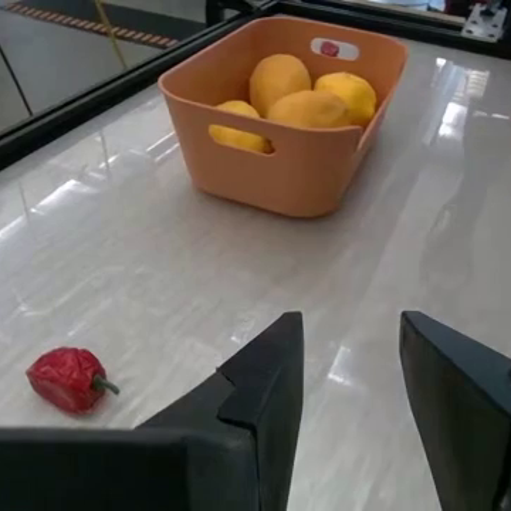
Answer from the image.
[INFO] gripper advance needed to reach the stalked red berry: 87 mm.
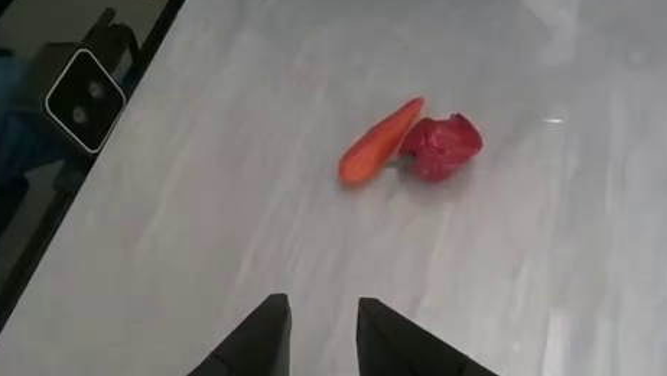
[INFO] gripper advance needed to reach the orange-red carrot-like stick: 121 mm.
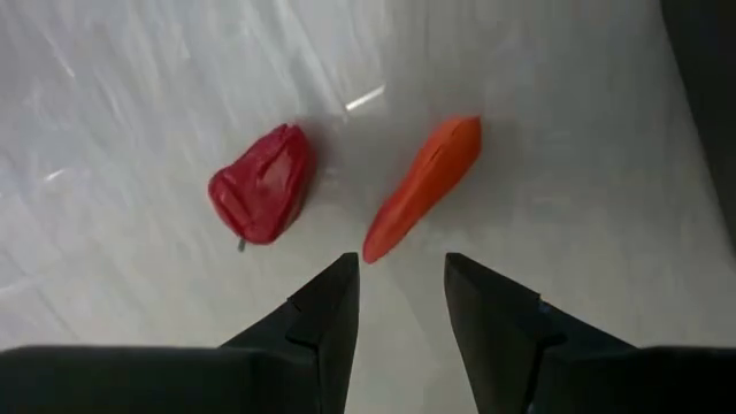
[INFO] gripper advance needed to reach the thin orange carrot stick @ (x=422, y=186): 15 mm.
